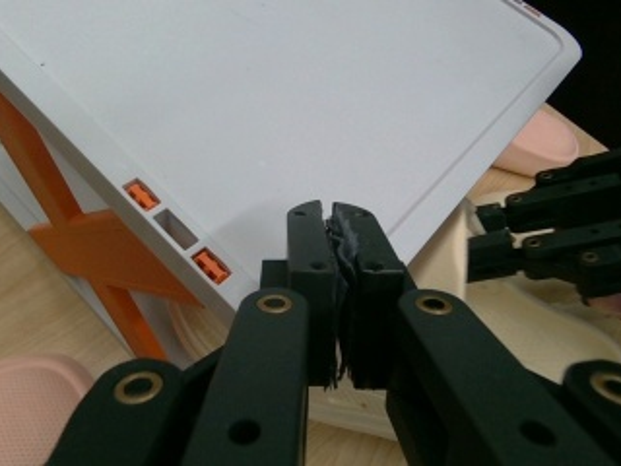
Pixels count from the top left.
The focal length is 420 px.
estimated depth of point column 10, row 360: 20 centimetres.
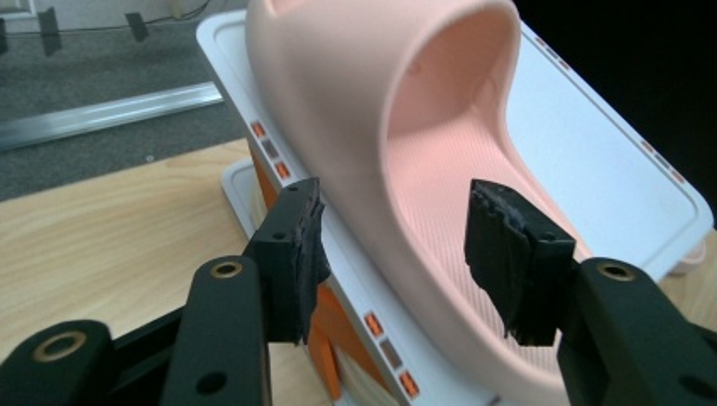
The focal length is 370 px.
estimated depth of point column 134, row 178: 34 centimetres.
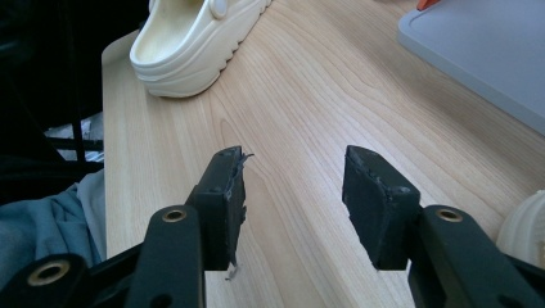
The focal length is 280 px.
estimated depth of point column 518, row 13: 23 centimetres.
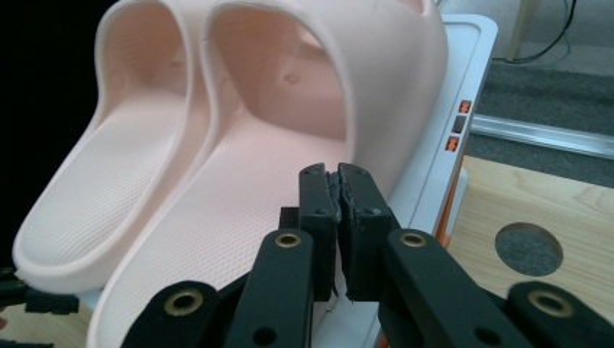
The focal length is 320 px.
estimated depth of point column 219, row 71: 16 centimetres.
